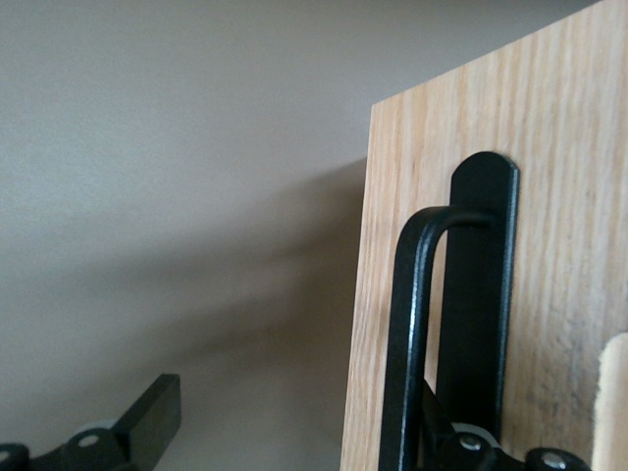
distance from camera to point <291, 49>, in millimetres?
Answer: 389
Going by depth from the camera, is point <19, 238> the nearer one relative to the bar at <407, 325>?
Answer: no
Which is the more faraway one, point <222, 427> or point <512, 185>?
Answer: point <222, 427>
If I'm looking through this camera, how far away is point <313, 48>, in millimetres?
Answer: 399
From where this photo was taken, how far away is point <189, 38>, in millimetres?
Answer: 346
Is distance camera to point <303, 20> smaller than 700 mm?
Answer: yes
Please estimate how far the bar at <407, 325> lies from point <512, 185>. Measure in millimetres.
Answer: 70
